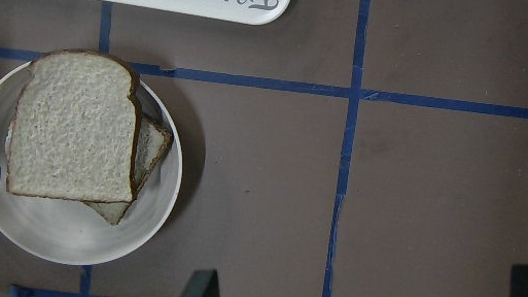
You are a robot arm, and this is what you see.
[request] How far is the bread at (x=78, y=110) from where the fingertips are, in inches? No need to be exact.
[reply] Around 14 in, I'd say.
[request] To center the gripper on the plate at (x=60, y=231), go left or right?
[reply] For the plate at (x=60, y=231), it's left.
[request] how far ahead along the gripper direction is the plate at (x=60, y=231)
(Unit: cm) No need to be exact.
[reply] Around 30 cm to go.
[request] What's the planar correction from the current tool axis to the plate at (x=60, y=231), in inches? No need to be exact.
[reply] The gripper should go 11 in to the left and 4 in down.
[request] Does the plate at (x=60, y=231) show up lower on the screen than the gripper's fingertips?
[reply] No.
